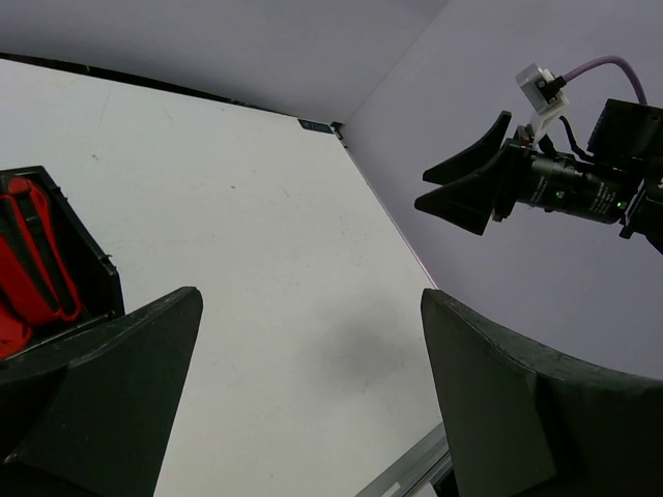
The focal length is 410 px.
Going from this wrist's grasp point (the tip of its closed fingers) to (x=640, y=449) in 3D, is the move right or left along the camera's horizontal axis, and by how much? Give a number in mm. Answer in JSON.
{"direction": "right", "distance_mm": 45}

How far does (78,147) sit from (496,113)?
0.744 meters

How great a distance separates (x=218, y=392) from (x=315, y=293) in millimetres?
233

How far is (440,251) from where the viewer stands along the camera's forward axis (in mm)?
932

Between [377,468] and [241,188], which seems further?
[241,188]

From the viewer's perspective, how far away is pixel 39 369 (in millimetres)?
74

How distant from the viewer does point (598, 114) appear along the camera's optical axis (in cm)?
70.3

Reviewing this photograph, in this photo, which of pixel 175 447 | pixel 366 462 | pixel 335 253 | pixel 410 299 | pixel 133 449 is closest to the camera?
pixel 133 449

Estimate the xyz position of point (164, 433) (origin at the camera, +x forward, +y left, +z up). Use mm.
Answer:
(119, 47, -53)

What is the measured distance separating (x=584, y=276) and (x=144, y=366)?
0.833 m

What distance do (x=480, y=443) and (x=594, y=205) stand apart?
398 mm

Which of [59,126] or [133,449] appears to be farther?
[59,126]

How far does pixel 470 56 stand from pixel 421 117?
0.157 meters

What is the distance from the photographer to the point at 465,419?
10.5cm

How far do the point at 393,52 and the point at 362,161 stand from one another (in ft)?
0.858

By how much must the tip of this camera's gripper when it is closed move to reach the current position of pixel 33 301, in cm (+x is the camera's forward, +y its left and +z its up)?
(20.7, 25.2, -2.7)

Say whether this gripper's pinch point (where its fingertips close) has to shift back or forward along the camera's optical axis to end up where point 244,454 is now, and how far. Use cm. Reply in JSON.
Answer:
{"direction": "forward", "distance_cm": 28.9}

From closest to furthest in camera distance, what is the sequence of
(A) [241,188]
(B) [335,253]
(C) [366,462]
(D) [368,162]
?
(C) [366,462]
(A) [241,188]
(B) [335,253]
(D) [368,162]

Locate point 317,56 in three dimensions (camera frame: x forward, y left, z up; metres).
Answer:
(0.831, 0.013, 0.403)

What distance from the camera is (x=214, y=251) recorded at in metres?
0.574

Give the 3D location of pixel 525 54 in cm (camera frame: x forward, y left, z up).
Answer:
(76.8, -38.6, 37.8)

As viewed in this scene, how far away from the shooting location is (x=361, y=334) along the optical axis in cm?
65.1

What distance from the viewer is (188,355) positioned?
5.47 inches

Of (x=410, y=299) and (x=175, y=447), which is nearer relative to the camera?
(x=175, y=447)

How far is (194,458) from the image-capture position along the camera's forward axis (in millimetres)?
407

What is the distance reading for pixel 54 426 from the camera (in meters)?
0.071

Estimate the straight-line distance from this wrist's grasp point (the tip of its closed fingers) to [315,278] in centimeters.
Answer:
51.6
